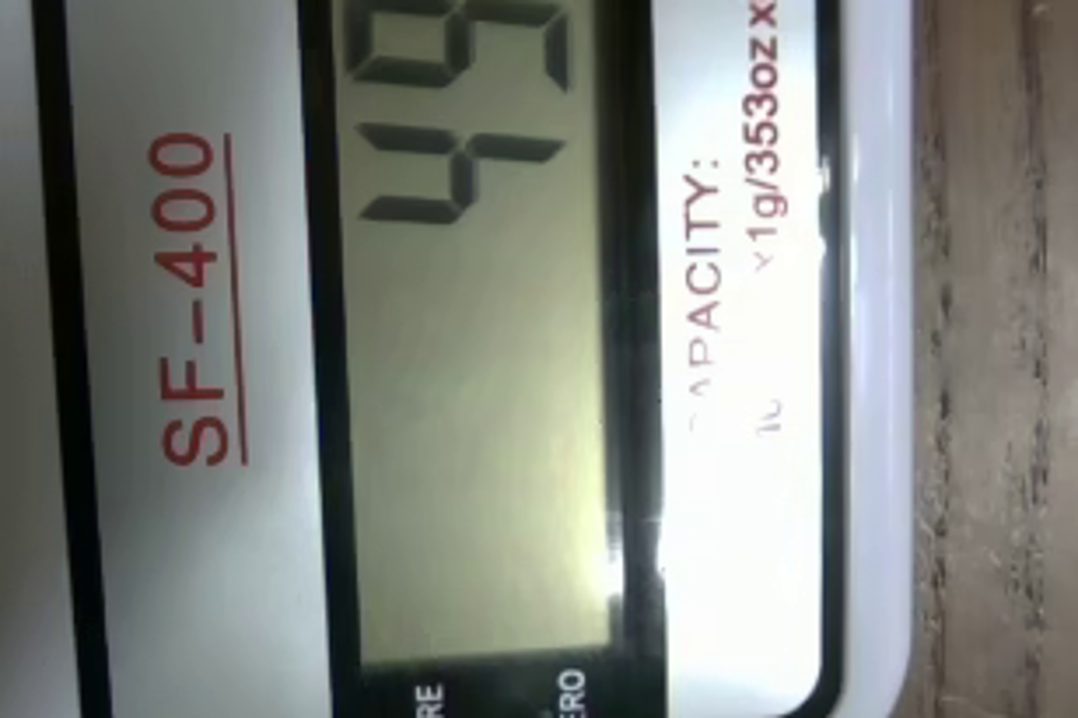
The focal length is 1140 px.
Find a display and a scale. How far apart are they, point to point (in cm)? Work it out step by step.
Display: at (463, 19), depth ≈ 8.4 cm
Scale: at (215, 446), depth ≈ 8.3 cm
Difference in the image plane ≈ 3.6 cm
Depth difference = 8.4 − 8.3 = 0.1 cm
Distance = √(difference in the image plane² + depth difference²) = √(3.6² + 0.1²) = 3.6 cm
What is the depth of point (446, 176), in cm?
8.4
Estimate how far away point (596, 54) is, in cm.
8.5
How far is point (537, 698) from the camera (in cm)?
8.8
